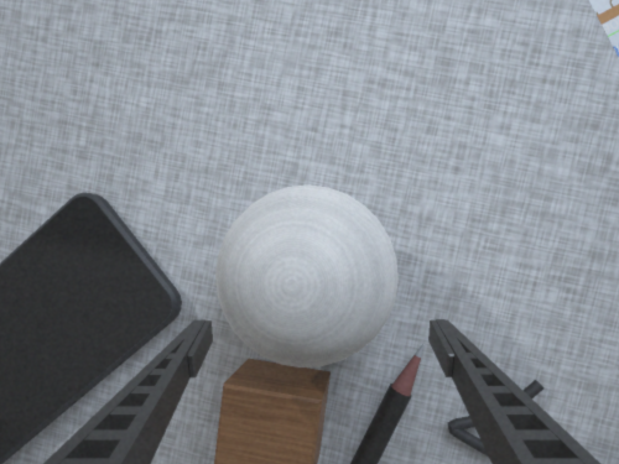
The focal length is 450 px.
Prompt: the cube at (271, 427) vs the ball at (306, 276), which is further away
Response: cube

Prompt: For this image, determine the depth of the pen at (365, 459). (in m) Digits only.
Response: 0.188

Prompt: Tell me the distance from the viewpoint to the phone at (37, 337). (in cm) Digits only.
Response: 21.1

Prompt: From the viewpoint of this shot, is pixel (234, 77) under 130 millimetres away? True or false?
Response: false

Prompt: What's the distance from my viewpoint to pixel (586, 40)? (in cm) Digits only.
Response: 18.8

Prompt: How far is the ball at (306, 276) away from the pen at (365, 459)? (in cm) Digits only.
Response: 10.2

